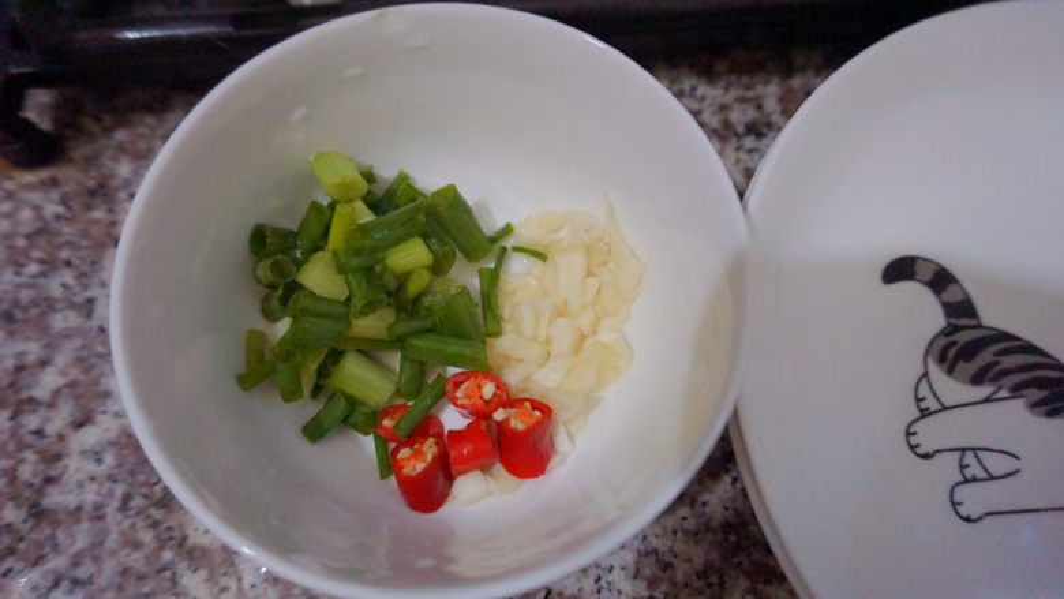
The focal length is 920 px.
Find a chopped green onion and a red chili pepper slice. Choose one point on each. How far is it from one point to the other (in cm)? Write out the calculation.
Chopped green onion: pixel (446, 351), depth ≈ 16.1 cm
Red chili pepper slice: pixel (524, 437), depth ≈ 15.5 cm
Offset across the image ≈ 2.0 cm
Depth offset = 16.1 − 15.5 = 0.6 cm
Straight-line distance = √(offset across the image² + depth offset²) = √(2.0² + 0.6²) = 2.1 cm
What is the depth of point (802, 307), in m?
0.161
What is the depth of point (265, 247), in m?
0.167
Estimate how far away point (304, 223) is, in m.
0.171
